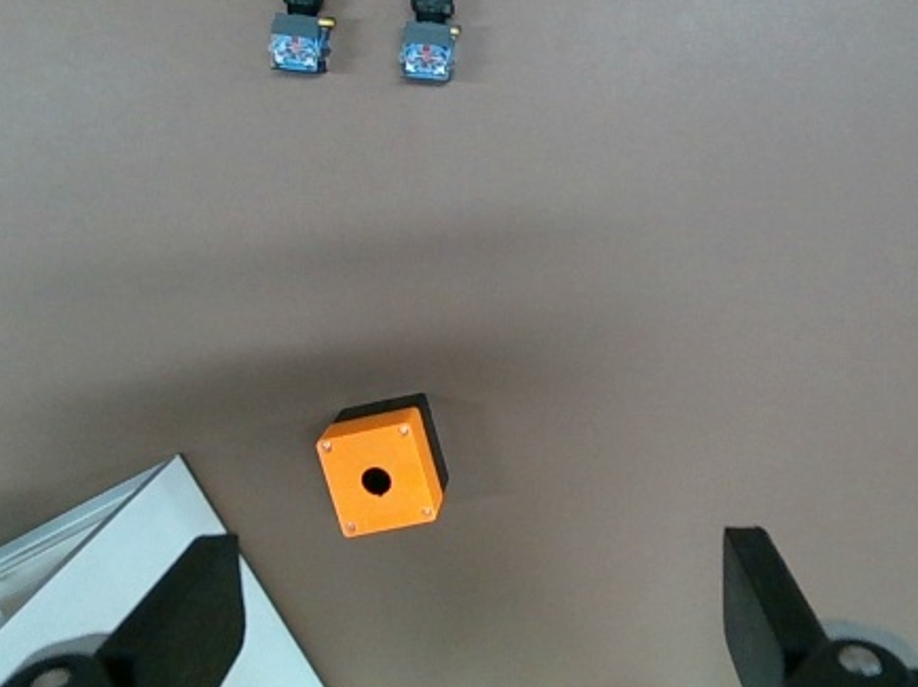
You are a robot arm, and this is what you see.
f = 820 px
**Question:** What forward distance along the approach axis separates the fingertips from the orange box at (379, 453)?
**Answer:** Roughly 0.414 metres ahead of the tips.

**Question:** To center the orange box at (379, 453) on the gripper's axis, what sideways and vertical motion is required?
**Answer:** It's 0.099 metres to the left and 0.138 metres down in the gripper's frame.

